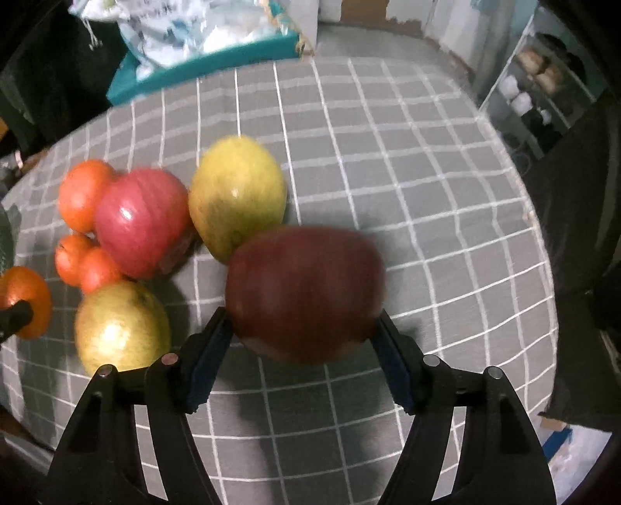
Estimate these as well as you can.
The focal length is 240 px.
> How wide is the dark red apple at pixel (306, 291), so I know how far to open the claw? Round it.
7 cm
> Distance of the dark red apple at pixel (306, 291) from the lens? Round it.
9 cm
